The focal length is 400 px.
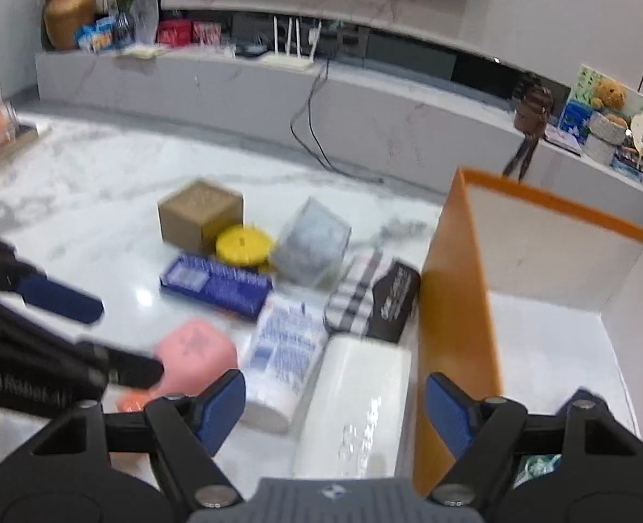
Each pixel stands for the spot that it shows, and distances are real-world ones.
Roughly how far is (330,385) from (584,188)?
126.3cm

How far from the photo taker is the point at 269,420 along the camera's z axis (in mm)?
225

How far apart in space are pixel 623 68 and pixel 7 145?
1.715m

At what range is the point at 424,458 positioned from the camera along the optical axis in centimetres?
20.4

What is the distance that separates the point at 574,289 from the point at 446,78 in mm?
1255

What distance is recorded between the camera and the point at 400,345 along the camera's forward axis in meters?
0.302

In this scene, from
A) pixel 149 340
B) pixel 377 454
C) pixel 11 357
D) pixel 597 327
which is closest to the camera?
pixel 11 357

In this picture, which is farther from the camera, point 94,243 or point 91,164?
point 91,164

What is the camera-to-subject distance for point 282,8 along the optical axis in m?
1.407

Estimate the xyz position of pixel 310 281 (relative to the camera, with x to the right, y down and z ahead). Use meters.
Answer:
(-0.009, 0.016, 0.330)

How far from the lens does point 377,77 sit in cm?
136.1

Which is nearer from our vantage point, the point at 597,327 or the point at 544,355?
the point at 544,355

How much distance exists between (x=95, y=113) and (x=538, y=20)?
1.949 metres

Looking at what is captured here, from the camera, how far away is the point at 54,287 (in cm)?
17.6

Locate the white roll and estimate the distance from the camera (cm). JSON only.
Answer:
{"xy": [359, 400], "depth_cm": 22.8}

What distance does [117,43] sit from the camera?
5.082 ft

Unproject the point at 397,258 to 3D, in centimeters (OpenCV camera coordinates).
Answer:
(7.3, -0.3, 38.7)

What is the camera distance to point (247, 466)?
0.701 ft
